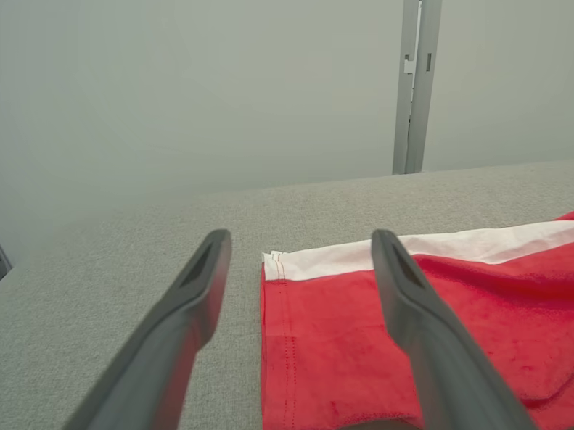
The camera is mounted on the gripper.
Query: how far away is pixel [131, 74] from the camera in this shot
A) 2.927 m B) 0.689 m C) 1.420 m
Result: B
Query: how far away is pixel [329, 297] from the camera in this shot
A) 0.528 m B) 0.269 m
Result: B
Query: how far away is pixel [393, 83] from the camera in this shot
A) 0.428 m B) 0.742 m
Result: B
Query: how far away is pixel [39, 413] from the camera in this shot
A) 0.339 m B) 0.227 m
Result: B
